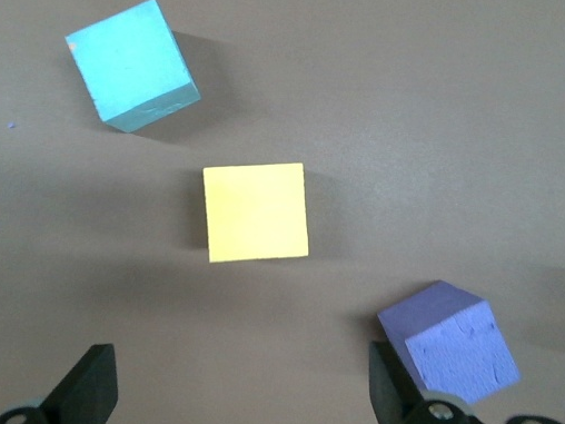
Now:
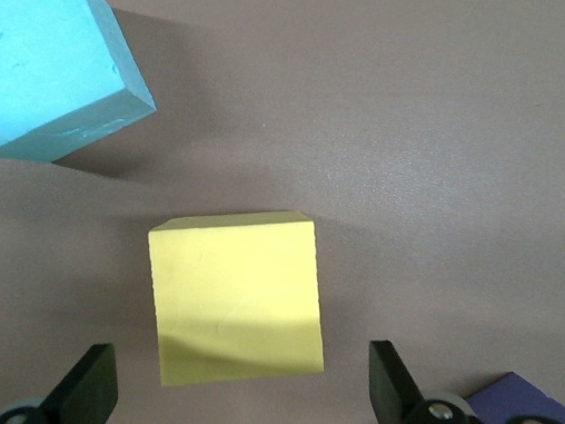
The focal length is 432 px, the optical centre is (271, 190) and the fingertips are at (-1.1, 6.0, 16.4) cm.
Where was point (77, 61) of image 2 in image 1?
[162, 66]
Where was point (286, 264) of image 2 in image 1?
[285, 188]
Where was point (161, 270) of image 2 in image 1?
[211, 190]
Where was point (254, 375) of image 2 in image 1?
[265, 256]
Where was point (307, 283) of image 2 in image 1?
[297, 202]
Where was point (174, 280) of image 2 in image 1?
[218, 197]
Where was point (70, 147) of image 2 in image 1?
[146, 121]
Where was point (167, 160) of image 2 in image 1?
[207, 132]
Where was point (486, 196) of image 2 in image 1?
[423, 158]
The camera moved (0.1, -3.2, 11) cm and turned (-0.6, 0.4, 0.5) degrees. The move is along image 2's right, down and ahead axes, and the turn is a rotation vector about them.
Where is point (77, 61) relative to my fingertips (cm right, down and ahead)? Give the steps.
Same point in image 1: (162, 66)
Lens distortion: small
Without the rotation = (162, 66) rotated by (0.6, -0.4, -0.5) degrees = (157, 62)
Disparity in x = 157 - 77 = 80 px
Pixels from centre = 157 - 271 = -114 px
Depth = (focal length * move right - pixels from centre * move ahead) / disparity = (432 * 0.1 - (-114) * 11) / 80 = (43.2 - (-1254)) / 80 = 1297.2 / 80 = 16.2 cm
Right of the camera = (x - centre x) * depth / focal length = (77 - 271) * 16.2 / 432 = -7.3 cm
Down from the camera = (y - centre y) * depth / focal length = (61 - 190) * 16.2 / 432 = -4.8 cm
Offset = (right, down, depth) - fingertips = (-7.3, -4.8, 16.2) - (-1.1, 6.0, 16.4) = (-6.2, -10.8, -0.2) cm
Would closing now pinch that exact spot? no
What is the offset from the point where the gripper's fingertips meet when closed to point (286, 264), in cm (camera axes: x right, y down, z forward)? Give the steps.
Same point in image 1: (285, 188)
Lens distortion: small
Without the rotation = (285, 188) rotated by (0.6, -0.4, -0.5) degrees = (282, 183)
Disparity in y = 183 - 264 = -81 px
Pixels from centre = 183 - 190 = -7 px
Depth = (focal length * move down - pixels from centre * move ahead) / disparity = (432 * (-3.2) - (-7) * 11) / (-81) = (-1382.4 - (-77)) / (-81) = -1305.4 / (-81) = 16.1 cm
Right of the camera = (x - centre x) * depth / focal length = (286 - 271) * 16.1 / 432 = 0.6 cm
Down from the camera = (y - centre y) * depth / focal length = (264 - 190) * 16.1 / 432 = 2.8 cm
Offset = (right, down, depth) - fingertips = (0.6, 2.8, 16.1) - (-1.1, 6.0, 16.4) = (1.7, -3.2, -0.3) cm
Would closing now pinch that exact spot? no
